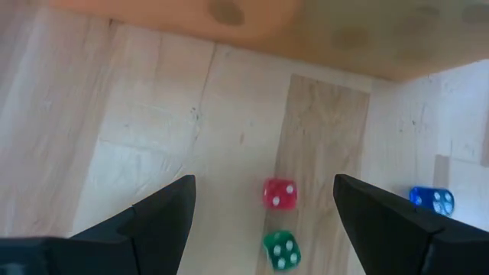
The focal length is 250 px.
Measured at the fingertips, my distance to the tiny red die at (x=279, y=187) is 0.6 cm.
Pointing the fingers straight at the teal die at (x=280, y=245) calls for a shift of 0.5 cm right and 2.6 cm down.
